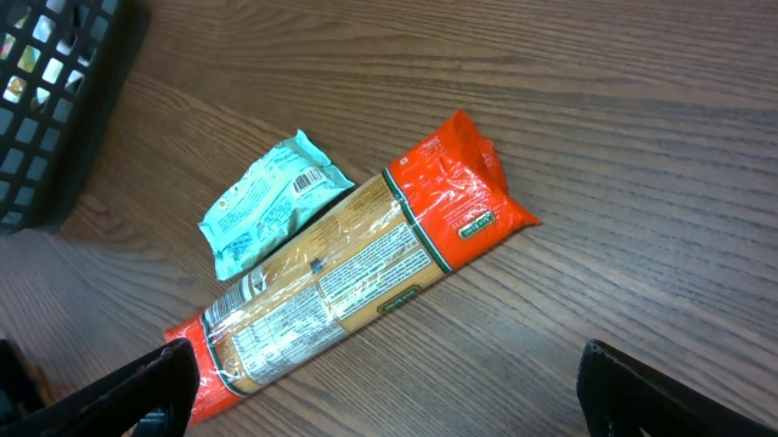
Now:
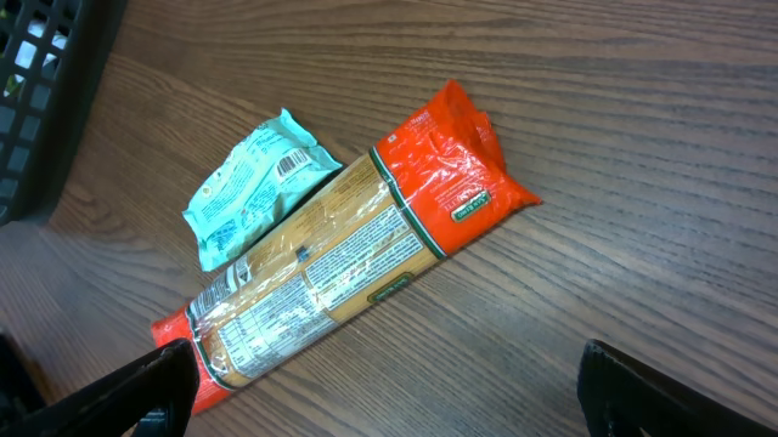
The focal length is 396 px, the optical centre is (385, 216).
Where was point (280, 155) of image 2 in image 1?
[296, 173]
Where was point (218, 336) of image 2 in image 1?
[231, 343]
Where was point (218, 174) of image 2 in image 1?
[235, 188]
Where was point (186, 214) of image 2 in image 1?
[202, 225]
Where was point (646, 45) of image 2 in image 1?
[634, 85]
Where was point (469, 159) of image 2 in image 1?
[476, 182]
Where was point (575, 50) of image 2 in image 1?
[572, 87]
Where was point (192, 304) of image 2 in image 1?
[207, 311]
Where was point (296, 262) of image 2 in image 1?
[310, 273]
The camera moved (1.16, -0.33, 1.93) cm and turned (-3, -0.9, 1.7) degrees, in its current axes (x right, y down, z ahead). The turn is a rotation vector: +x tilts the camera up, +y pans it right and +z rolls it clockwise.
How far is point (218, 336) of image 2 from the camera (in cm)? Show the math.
Same point in image 1: (231, 343)
Lens distortion: small
Corrected for the turn = (231, 343) rotated by (3, 0.9, -1.7) degrees = (244, 324)
Disparity in x = 244 - 218 = 26 px
Pixels from centre = 244 - 385 = -141 px
Depth = (focal length · move right - pixels from centre · move ahead) / disparity = (396 · 1.16 - (-141) · 1.93) / 26 = (459.36 - (-272.13)) / 26 = 731.49 / 26 = 28.1 cm
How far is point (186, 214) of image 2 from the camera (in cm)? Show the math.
Same point in image 1: (202, 225)
Lens distortion: small
Corrected for the turn = (202, 225) rotated by (3, 0.9, -1.7) degrees = (210, 210)
Disparity in x = 210 - 186 = 24 px
Pixels from centre = 210 - 385 = -175 px
Depth = (focal length · move right - pixels from centre · move ahead) / disparity = (396 · 1.16 - (-175) · 1.93) / 24 = (459.36 - (-337.75)) / 24 = 797.11 / 24 = 33.2 cm
